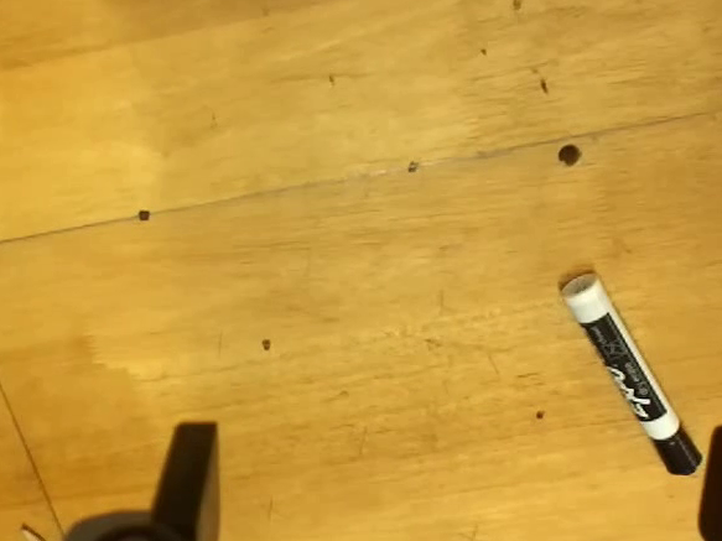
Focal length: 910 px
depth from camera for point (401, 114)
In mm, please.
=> It's 408 millimeters away.
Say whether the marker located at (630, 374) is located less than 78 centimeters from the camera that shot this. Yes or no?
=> Yes.
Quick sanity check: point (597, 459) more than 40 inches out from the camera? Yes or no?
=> No.
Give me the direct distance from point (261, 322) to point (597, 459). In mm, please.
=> I get 189 millimeters.
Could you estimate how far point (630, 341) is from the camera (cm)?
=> 43.1 centimeters.
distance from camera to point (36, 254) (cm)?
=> About 43.5 centimeters from the camera.
